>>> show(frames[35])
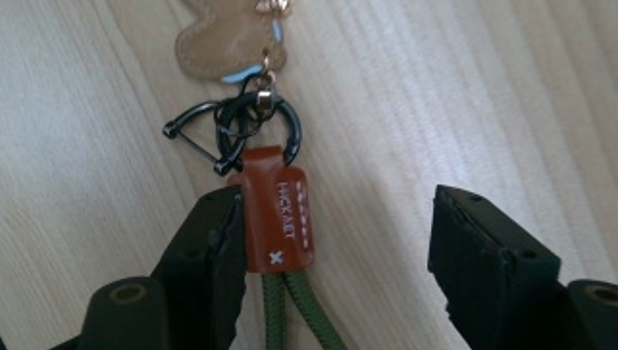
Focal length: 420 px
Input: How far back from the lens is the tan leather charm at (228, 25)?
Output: Around 13.8 cm
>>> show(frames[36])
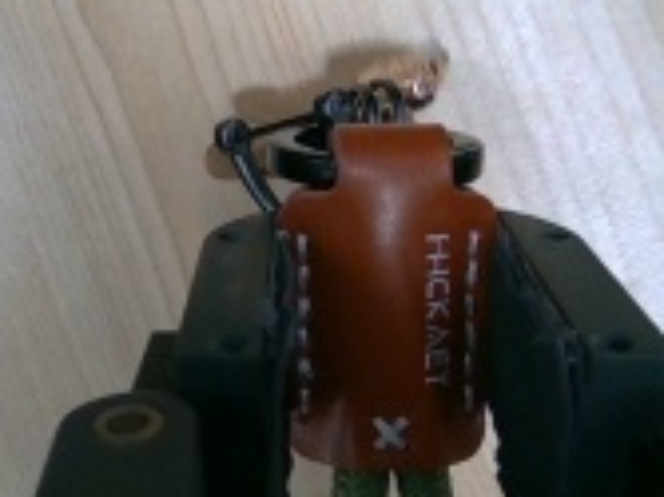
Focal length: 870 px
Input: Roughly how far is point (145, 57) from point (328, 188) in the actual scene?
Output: Around 11.2 cm
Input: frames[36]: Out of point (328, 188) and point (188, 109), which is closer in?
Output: Point (328, 188)
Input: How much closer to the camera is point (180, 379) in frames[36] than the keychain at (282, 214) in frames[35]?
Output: 6.3 cm
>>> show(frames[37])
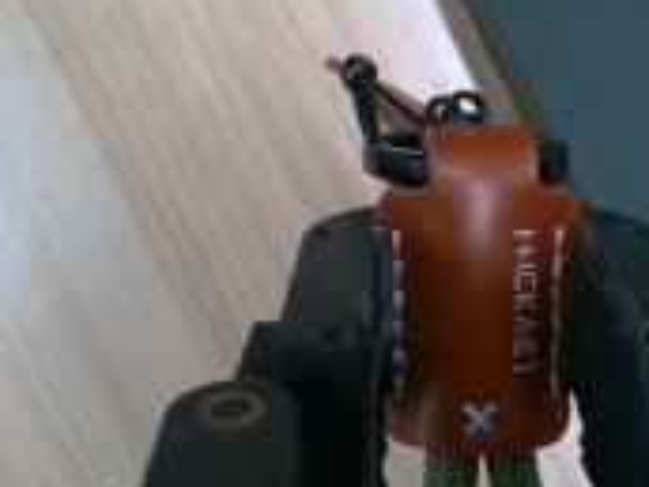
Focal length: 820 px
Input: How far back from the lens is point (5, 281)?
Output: Around 24.1 cm
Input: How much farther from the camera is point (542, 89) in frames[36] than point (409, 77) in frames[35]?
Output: 4.1 cm
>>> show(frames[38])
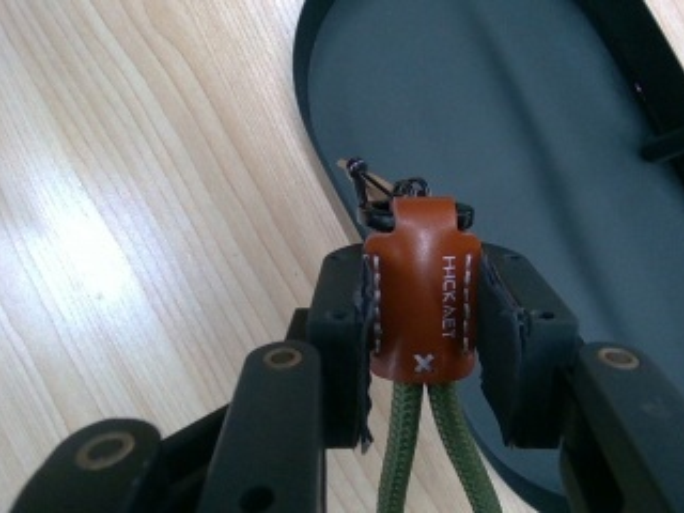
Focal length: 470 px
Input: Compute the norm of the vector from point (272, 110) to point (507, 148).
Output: Around 11.7 cm
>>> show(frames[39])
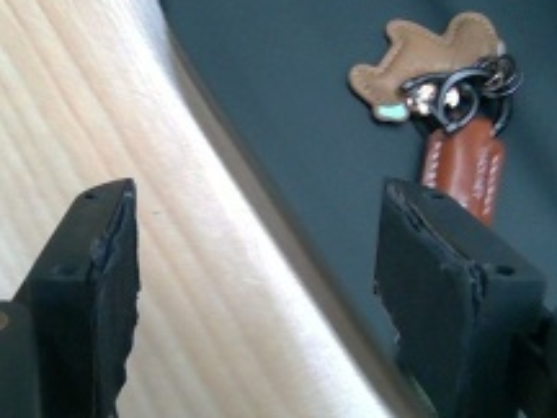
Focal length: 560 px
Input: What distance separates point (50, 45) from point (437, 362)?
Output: Around 19.7 cm
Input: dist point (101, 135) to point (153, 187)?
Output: Around 2.9 cm
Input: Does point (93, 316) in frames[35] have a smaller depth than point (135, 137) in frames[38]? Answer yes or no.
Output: Yes
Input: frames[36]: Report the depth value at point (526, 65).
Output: Around 18.1 cm
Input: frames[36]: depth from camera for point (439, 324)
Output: Around 8.6 cm
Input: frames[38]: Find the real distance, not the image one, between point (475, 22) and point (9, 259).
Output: Around 26.0 cm
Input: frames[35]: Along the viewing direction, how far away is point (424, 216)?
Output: Around 14.3 cm
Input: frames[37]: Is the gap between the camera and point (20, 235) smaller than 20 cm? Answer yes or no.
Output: No
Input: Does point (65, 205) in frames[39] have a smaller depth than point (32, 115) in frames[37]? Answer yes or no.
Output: Yes
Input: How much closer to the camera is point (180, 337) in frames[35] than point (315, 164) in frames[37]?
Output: 15.9 cm
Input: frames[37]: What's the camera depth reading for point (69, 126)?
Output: Around 23.8 cm
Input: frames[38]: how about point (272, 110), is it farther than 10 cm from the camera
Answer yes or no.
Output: Yes
